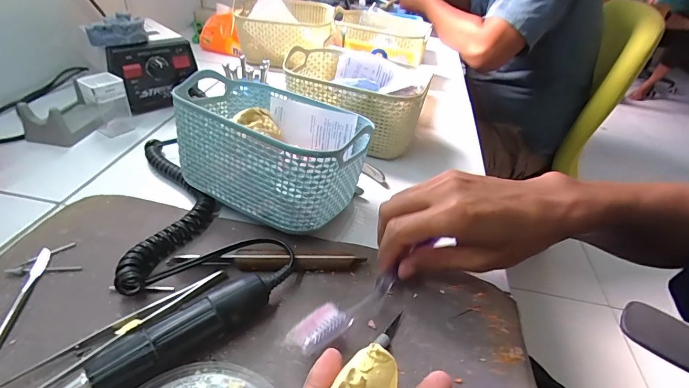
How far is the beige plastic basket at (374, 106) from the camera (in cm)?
46.9
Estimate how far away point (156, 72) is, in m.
0.450
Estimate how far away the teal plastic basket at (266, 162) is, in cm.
34.6
